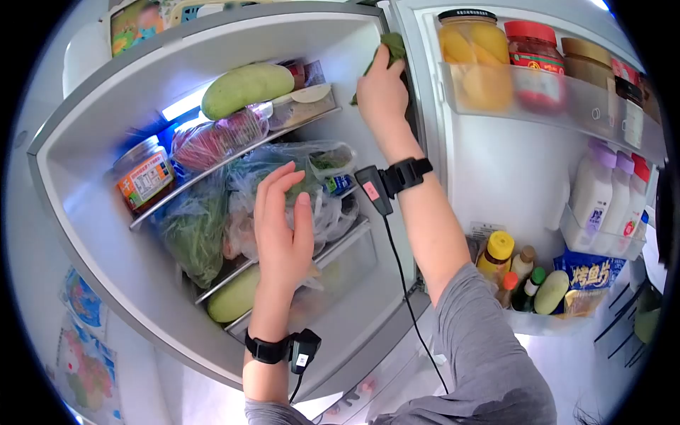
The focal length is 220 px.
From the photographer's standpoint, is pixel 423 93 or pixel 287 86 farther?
pixel 287 86

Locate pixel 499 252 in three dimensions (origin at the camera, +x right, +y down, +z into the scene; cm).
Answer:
(28.6, 7.0, 30.6)

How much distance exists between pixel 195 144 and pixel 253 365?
304 millimetres

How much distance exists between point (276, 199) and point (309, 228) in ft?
0.160

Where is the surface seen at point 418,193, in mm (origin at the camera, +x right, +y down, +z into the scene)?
(98, -24, 256)

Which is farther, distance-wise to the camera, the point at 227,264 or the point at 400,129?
the point at 227,264

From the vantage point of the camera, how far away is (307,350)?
230 millimetres

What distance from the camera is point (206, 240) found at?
0.306m

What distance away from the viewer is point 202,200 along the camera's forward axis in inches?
12.61

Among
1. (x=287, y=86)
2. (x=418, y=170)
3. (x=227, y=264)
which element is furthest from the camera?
(x=227, y=264)

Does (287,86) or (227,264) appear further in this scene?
(227,264)

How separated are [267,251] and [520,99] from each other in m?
0.341

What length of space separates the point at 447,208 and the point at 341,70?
1.166ft

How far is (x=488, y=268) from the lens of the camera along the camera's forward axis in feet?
1.094

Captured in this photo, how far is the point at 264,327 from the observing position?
0.724 ft

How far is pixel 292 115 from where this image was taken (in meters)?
0.334

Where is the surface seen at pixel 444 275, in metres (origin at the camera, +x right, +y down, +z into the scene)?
(0.131, 0.078, 0.240)

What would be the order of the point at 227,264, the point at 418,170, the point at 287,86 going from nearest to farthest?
the point at 418,170, the point at 287,86, the point at 227,264

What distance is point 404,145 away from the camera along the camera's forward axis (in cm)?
25.5

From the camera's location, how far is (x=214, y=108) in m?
0.238

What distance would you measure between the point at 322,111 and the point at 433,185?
25.0 centimetres

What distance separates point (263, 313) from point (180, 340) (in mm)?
174

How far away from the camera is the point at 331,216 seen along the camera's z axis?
411 mm
